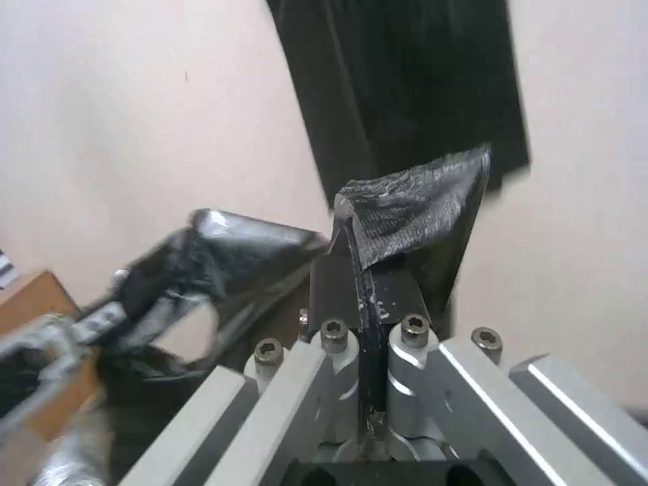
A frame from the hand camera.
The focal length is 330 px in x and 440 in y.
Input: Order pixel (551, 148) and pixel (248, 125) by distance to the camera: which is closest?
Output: pixel (551, 148)
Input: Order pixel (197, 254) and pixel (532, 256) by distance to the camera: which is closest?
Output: pixel (197, 254)
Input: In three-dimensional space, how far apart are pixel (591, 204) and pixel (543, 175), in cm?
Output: ~6.3 cm
